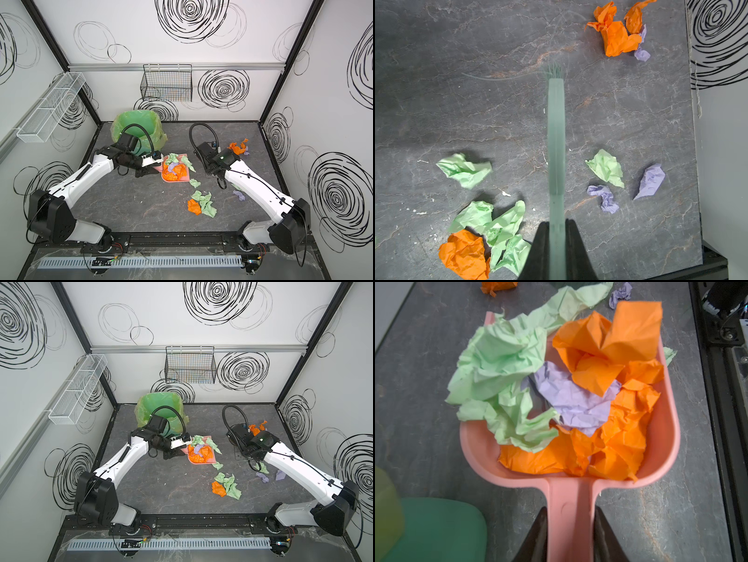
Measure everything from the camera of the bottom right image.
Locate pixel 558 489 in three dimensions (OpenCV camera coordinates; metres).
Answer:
(-0.001, 0.032, 0.080)

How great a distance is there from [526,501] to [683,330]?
1.464 feet

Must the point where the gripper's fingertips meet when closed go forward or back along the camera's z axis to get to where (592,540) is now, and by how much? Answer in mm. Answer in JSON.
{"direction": "back", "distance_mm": 25}

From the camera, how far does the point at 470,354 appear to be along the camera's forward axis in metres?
0.086

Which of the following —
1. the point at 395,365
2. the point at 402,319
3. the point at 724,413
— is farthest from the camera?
the point at 402,319

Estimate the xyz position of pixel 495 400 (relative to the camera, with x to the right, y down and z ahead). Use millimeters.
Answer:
(-37, -12, 92)

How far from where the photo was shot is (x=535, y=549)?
0.059 meters

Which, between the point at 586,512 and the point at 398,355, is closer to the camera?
the point at 586,512

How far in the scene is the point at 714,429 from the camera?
0.253 metres

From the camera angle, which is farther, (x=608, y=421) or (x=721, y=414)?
(x=721, y=414)

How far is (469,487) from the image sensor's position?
270 mm

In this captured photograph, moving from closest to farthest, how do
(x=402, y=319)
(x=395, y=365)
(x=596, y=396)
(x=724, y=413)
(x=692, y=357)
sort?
1. (x=596, y=396)
2. (x=724, y=413)
3. (x=692, y=357)
4. (x=395, y=365)
5. (x=402, y=319)

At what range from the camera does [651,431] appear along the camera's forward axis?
0.366ft

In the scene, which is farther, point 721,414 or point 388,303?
point 388,303

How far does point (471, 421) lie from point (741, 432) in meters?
0.396

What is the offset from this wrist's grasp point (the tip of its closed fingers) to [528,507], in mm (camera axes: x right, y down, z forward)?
(-56, 75, 158)

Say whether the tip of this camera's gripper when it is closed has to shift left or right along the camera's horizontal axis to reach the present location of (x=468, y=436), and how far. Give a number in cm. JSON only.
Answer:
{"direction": "left", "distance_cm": 6.0}

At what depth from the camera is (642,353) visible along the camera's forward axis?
0.253ft

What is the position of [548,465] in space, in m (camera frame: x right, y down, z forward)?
(-0.008, 0.027, 0.103)

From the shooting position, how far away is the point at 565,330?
9.0cm

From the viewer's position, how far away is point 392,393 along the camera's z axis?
345mm

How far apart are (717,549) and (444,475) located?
439 millimetres

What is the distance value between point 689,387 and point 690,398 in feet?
0.073

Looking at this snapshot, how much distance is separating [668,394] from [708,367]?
30.5cm

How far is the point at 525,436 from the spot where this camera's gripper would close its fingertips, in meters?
0.051

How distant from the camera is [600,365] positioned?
9.0 cm

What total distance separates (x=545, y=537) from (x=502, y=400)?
0.067m
